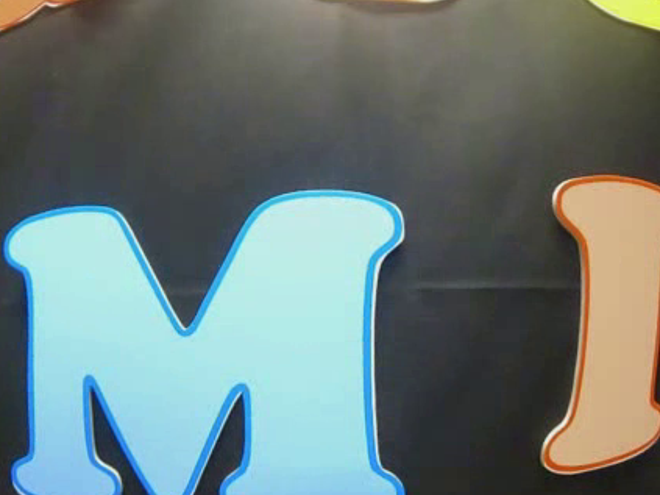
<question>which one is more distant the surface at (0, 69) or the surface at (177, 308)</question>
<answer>The surface at (0, 69)</answer>
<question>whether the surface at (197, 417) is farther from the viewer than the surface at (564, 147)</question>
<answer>No</answer>
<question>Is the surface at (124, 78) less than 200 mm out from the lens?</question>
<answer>No</answer>
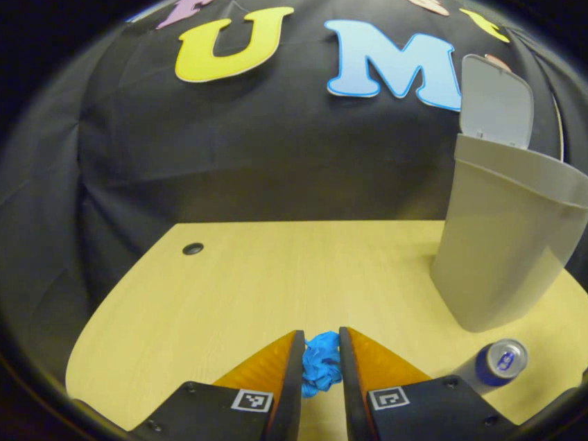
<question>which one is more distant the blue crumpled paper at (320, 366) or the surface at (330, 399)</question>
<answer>The surface at (330, 399)</answer>
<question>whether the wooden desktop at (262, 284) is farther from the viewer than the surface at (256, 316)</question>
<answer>Yes</answer>
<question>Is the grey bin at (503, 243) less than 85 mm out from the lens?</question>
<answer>No</answer>
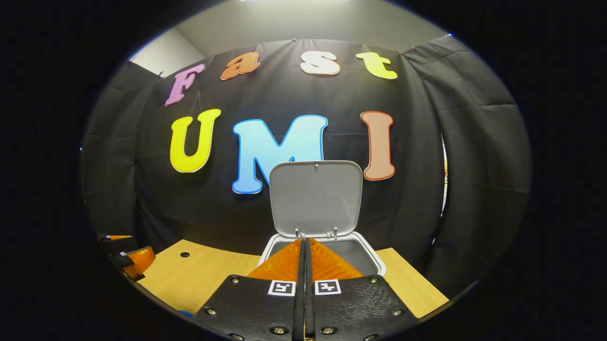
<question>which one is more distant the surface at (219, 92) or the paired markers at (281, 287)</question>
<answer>The surface at (219, 92)</answer>
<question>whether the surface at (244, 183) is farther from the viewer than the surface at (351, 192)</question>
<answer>Yes</answer>
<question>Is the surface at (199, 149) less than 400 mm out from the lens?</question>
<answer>No</answer>
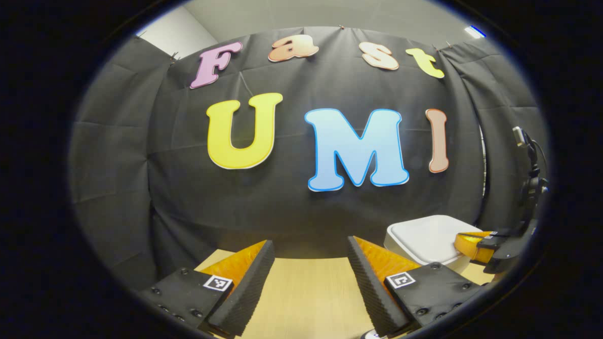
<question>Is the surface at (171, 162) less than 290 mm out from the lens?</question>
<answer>No</answer>
